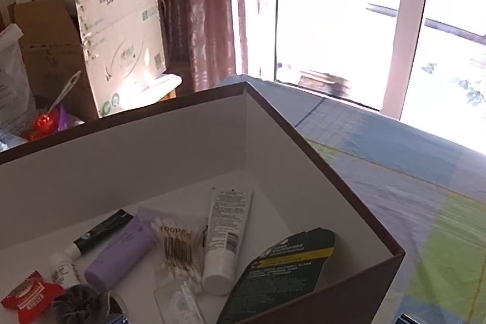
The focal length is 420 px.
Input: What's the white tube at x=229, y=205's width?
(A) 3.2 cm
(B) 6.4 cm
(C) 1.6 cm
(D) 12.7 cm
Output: (A)
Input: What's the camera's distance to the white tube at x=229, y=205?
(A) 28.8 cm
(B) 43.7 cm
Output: (B)
